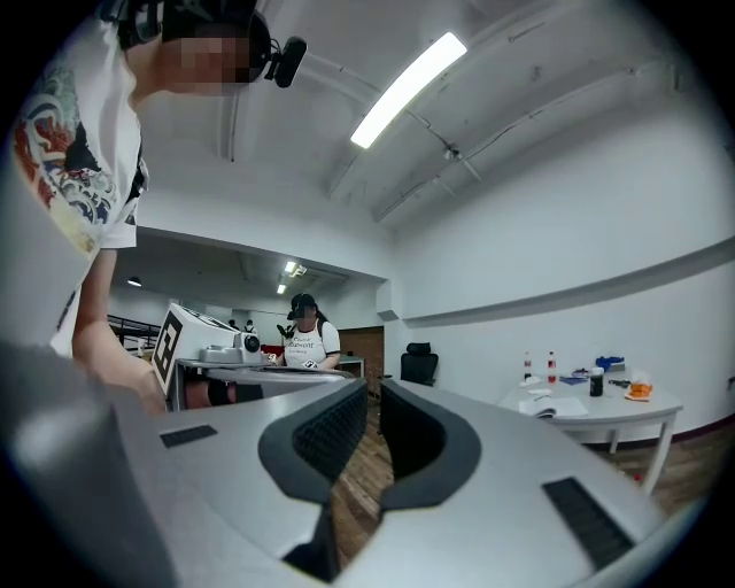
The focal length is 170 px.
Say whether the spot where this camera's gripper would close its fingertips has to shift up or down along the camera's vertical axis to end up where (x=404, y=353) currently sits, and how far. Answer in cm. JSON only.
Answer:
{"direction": "down", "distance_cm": 84.7}

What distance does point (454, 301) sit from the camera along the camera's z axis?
6.447 feet

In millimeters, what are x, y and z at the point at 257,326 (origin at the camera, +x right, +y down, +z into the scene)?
(-3924, 1132, 5544)

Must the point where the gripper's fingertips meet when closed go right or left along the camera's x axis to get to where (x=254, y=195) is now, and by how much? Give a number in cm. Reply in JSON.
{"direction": "left", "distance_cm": 146.5}

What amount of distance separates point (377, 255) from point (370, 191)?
1048mm

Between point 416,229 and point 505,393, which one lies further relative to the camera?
point 416,229

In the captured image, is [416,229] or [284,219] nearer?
[284,219]

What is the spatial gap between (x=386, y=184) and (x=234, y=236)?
7.152 feet

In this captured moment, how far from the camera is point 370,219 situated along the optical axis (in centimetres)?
287.1

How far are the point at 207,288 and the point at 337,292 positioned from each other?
4.44 metres

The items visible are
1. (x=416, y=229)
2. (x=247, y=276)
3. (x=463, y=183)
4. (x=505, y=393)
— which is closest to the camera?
(x=505, y=393)

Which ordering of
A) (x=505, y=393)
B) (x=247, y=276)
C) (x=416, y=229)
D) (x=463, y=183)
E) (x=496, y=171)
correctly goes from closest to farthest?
(x=505, y=393) < (x=496, y=171) < (x=463, y=183) < (x=416, y=229) < (x=247, y=276)

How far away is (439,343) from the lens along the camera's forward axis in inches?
86.68

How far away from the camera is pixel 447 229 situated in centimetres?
216.7

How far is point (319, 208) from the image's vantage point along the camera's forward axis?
2.36m

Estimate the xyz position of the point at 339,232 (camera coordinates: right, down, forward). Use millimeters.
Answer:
(-430, -923, 2480)

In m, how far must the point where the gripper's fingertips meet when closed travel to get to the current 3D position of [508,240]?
2.10

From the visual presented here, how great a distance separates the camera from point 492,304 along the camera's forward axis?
157.6 centimetres

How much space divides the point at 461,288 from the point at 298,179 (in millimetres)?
2713

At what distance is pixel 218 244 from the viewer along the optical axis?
5.396 feet

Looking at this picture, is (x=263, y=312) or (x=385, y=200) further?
(x=263, y=312)

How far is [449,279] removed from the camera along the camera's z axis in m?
2.06

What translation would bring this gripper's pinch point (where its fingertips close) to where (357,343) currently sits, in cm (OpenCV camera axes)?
(-24.4, 110.1, 389.2)

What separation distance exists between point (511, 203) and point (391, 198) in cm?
174.3

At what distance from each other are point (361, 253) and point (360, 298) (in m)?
1.56

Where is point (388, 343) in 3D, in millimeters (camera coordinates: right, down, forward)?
(337, 817, 2825)

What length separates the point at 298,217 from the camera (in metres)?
2.15
